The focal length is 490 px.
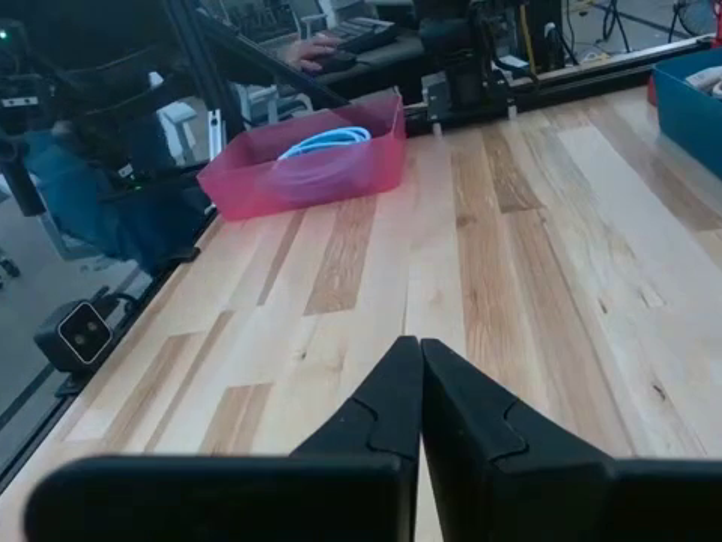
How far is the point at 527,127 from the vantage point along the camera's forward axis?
2.106ft

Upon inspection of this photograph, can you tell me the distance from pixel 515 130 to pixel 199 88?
464mm

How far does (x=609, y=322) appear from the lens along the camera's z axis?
12.32 inches

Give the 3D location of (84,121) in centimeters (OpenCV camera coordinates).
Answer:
(-44.4, -24.1, 79.3)

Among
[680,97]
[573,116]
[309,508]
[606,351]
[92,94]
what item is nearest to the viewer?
[309,508]

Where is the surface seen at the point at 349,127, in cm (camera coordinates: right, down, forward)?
(-1.6, -21.5, 73.1)

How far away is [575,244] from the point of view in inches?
15.51

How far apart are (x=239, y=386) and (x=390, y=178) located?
322mm

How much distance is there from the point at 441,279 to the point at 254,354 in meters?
0.164

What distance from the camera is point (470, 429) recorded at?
0.212 feet

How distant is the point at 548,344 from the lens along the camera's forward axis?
31.3 cm

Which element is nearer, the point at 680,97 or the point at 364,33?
the point at 680,97

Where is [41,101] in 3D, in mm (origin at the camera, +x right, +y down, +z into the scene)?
(-476, -252, 735)

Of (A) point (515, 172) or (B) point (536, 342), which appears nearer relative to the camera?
(B) point (536, 342)

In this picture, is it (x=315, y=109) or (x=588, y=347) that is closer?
(x=588, y=347)

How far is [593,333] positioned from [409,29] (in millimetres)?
988

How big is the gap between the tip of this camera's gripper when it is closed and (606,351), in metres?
0.232

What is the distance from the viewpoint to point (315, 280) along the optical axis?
0.459 meters

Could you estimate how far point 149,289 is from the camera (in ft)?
1.773

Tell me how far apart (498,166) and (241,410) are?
1.292 feet

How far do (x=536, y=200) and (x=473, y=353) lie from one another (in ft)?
0.703

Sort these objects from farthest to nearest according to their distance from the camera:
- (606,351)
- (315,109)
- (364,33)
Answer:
(364,33) → (315,109) → (606,351)

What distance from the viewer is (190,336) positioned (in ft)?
1.441

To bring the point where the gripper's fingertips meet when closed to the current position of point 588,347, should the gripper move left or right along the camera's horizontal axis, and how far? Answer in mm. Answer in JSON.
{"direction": "right", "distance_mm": 130}

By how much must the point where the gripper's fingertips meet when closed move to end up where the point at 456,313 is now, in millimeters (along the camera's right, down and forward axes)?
(58, 13, 255)

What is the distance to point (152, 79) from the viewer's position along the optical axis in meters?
0.876

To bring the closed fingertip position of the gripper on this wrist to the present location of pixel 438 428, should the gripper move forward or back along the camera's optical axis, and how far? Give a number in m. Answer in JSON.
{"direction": "back", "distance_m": 0.028}
